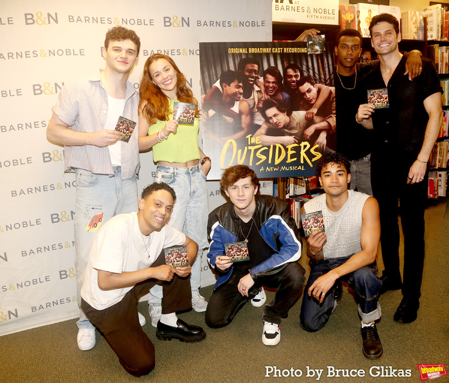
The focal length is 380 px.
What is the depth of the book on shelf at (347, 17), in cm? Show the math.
Endpoints: (340, 4), (341, 30)
True span ≈ 31.4 cm
Span in the image = √((341 − 340)² + (30 − 4)²) = 26 px
Depth = focal length × true span ÷ span in the image = 380 × 31.4 ÷ 26 = 458.9 cm
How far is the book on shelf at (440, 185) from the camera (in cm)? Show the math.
Endpoints: (441, 171), (441, 196)
True span ≈ 39.5 cm
Span in the image = 196 − 171 = 25 px
Depth = focal length × true span ÷ span in the image = 380 × 39.5 ÷ 25 = 600.4 cm
